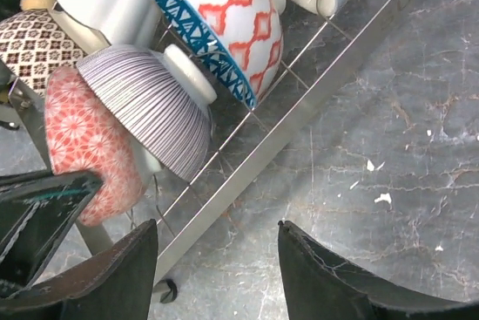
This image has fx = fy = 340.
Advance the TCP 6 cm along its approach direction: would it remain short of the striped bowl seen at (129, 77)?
yes
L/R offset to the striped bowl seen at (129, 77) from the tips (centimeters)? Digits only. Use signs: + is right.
-5.0
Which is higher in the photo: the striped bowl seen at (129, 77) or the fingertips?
the striped bowl seen at (129, 77)
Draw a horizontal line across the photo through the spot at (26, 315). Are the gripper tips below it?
no
